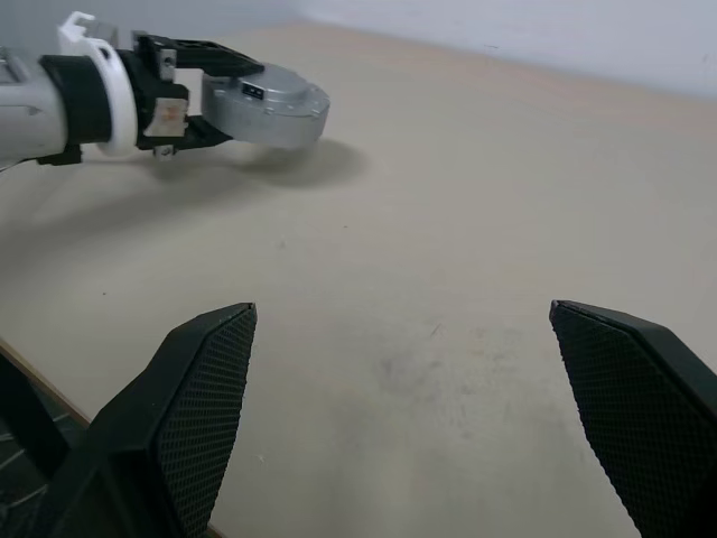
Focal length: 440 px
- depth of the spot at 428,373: 0.209m
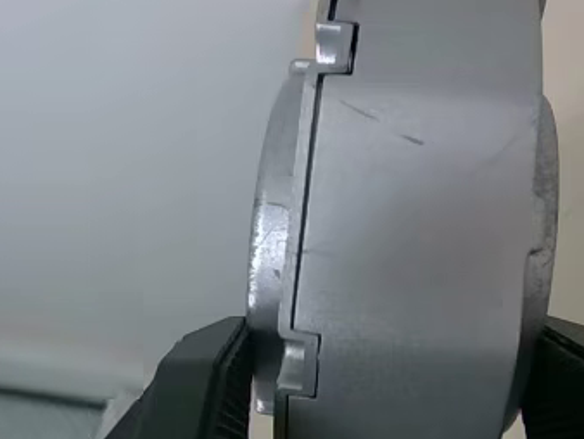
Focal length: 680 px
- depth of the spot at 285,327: 0.084m
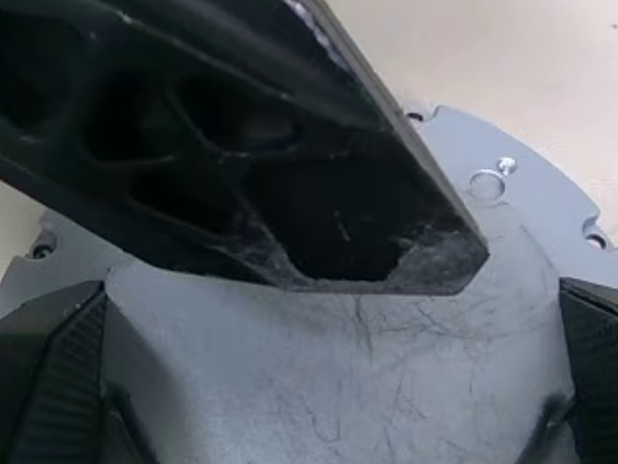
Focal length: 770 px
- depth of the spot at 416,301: 0.097m
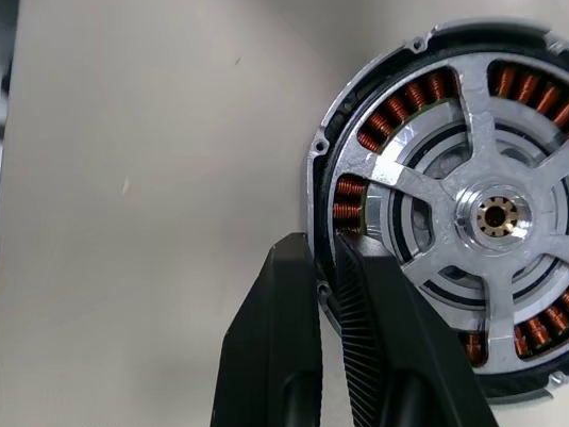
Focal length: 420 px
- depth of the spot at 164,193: 0.118m
